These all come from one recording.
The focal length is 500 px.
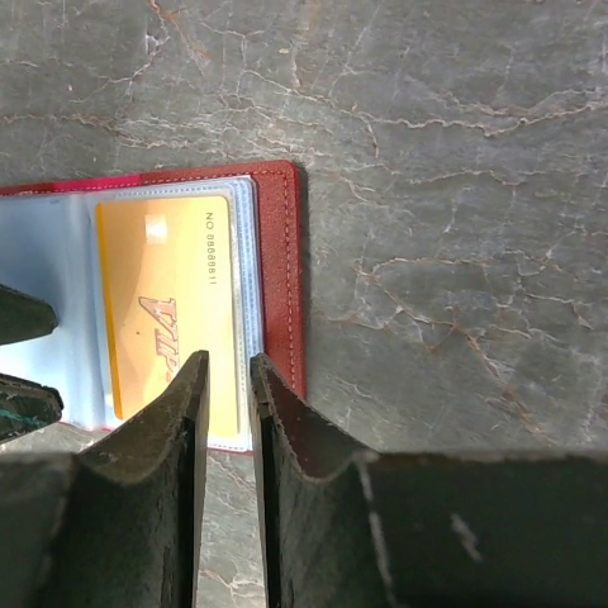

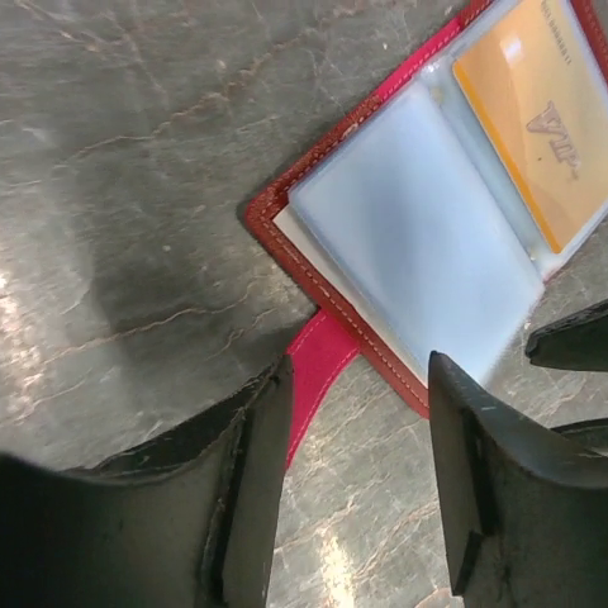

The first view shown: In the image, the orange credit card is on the left.
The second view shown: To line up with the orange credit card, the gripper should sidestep right.
